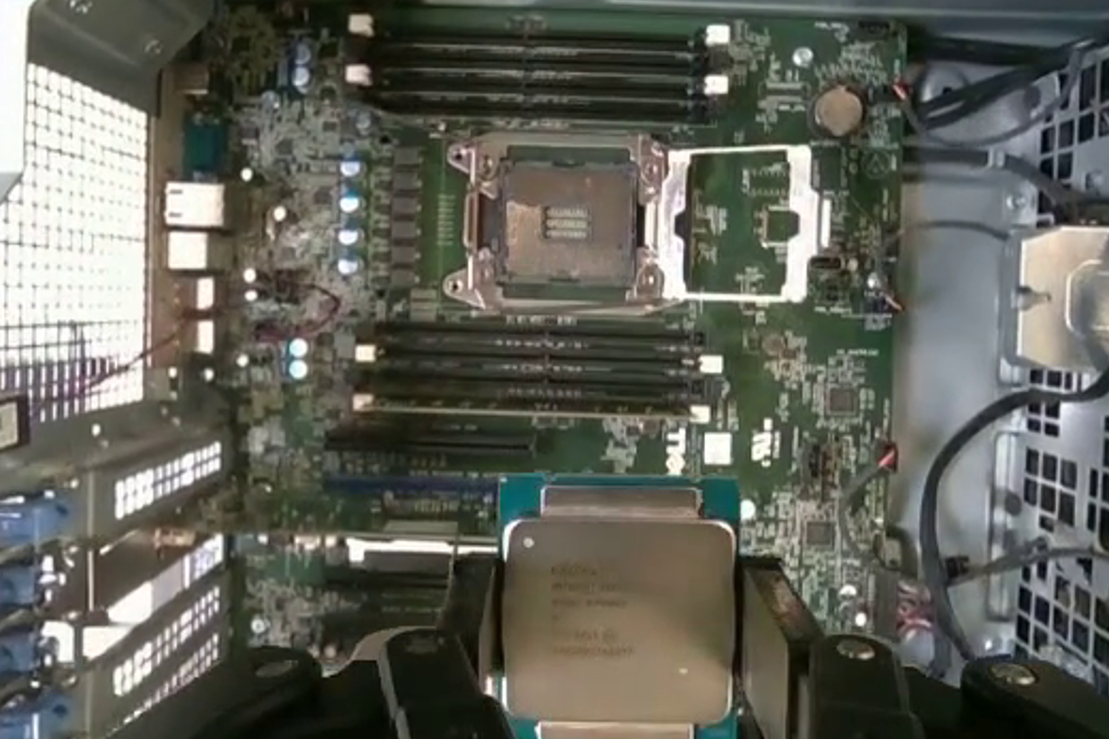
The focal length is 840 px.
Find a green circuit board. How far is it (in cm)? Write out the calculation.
Pixel: (799, 424)
Opposite edges: (235, 308), (890, 323)
Span in pixels = √((890 - 235)² + (323 - 308)²) = 655 px
Real span ≈ 28.3 cm
Depth = focal length · real span / span in pixels = 840 · 28.3 / 655 = 36.3 cm
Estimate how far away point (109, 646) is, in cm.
27.1
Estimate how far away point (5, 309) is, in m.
0.245
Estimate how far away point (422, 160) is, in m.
0.361
